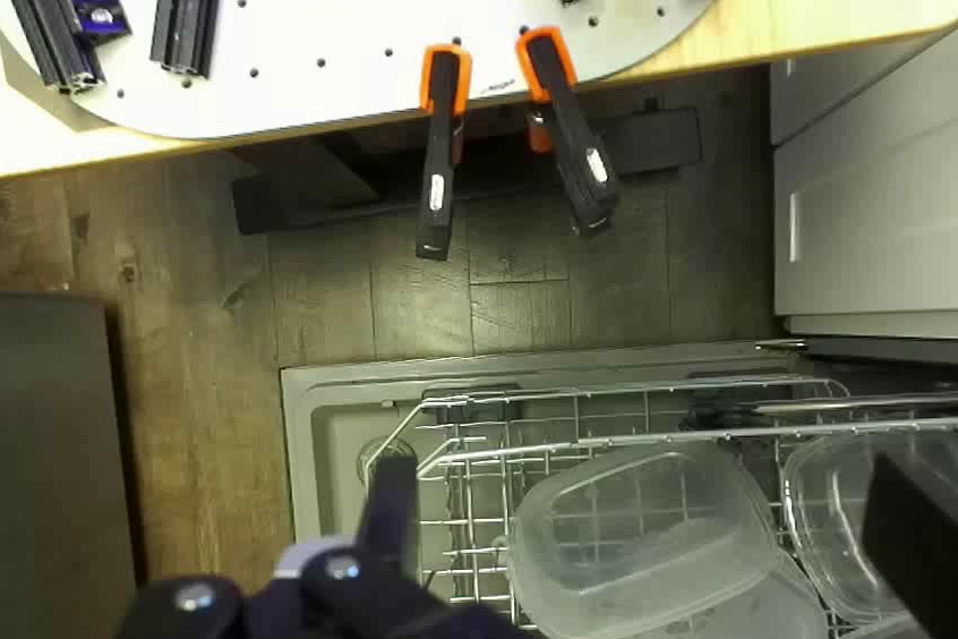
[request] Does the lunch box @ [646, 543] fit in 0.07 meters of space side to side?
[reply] no
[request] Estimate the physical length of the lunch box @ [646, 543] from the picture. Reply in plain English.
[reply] I'd guess 0.218 meters.
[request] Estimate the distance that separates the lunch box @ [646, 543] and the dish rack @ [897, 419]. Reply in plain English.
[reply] About 0.217 meters, straight-line.
